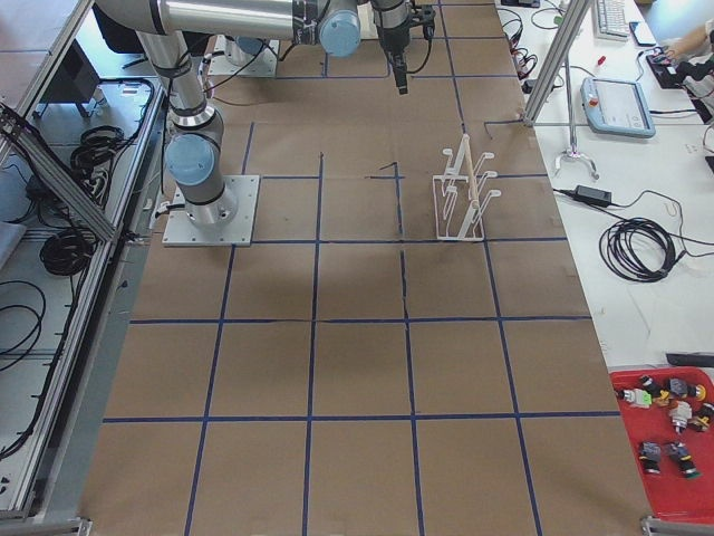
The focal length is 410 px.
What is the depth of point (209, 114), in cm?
107.7
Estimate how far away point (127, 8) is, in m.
0.697
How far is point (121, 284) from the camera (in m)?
2.016
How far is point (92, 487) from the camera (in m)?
0.877
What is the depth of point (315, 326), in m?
1.055
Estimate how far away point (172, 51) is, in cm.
91.0
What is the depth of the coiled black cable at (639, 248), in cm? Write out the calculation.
True span ~ 20.2 cm
Endpoints: (614, 223), (664, 273)
Span in pixels = sqrt((664 - 614)**2 + (273 - 223)**2) = 71 px
Distance = focal length * true span / span in pixels = 410 * 20.2 / 71 = 116.6 cm
